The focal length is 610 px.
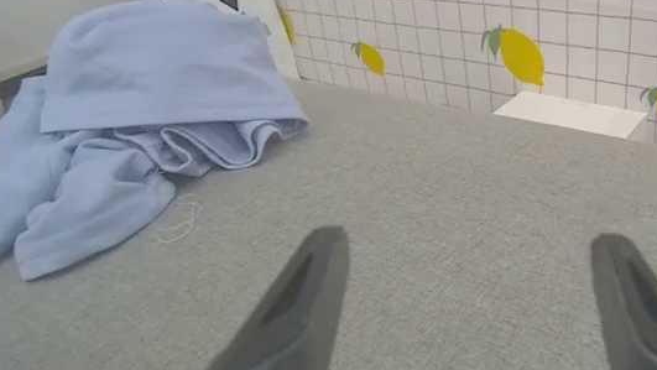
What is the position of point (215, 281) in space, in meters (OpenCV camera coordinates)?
(-0.055, 0.050, 0.328)

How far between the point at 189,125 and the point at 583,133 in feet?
0.864

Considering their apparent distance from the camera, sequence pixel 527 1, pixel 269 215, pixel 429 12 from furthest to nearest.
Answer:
pixel 429 12, pixel 527 1, pixel 269 215

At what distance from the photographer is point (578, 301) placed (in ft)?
0.827

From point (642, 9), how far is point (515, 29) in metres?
0.210

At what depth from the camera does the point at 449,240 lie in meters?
0.312

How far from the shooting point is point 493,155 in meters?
0.386

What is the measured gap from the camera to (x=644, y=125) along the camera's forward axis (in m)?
0.829

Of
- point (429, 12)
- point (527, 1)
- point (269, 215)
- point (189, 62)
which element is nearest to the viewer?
point (269, 215)

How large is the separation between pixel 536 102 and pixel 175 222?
719mm

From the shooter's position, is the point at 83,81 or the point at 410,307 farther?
the point at 83,81

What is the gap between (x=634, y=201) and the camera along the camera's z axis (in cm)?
31.0

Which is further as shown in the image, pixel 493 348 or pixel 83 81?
pixel 83 81

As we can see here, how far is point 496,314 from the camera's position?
25.7cm

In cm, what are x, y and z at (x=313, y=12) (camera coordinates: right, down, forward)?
(-2.4, -34.8, 126.4)

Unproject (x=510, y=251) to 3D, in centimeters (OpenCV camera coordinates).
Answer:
(9.0, 3.3, 29.1)

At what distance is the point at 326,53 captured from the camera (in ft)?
4.264

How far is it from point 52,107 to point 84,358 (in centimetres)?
19.3

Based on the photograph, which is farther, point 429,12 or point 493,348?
point 429,12

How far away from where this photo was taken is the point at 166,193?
1.348 ft

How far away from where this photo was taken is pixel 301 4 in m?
1.280

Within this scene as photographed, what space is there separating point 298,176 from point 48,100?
0.169m

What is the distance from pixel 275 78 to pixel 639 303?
394 millimetres
